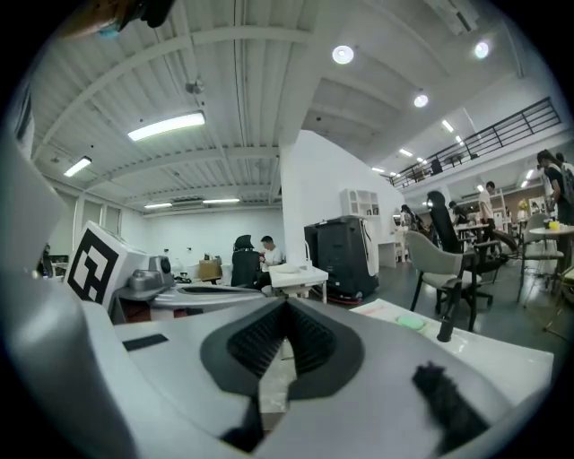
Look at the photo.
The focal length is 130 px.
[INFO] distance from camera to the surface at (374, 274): 156 centimeters
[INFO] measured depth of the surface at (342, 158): 311 centimeters
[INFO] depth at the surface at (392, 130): 443 centimeters
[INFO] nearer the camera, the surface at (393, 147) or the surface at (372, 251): the surface at (372, 251)
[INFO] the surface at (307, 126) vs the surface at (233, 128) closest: the surface at (233, 128)
